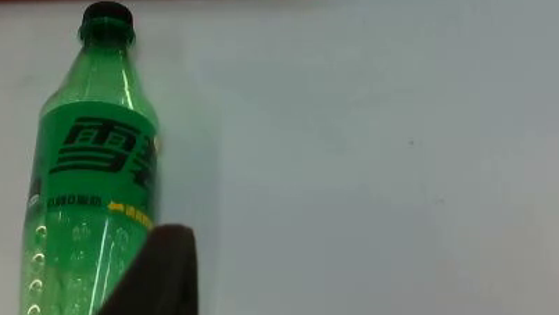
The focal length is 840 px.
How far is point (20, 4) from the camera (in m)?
0.537
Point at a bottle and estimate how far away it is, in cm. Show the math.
Pixel: (92, 196)
Edges: (33, 176), (152, 192)
Apparent size = √((152 - 33)² + (192 - 176)²) = 120 px
Real size ≈ 5.6 cm
Distance from the camera = focal length · real size / apparent size = 840 · 5.6 / 120 = 39.2 cm
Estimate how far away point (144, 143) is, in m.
0.412
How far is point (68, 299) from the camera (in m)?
0.355
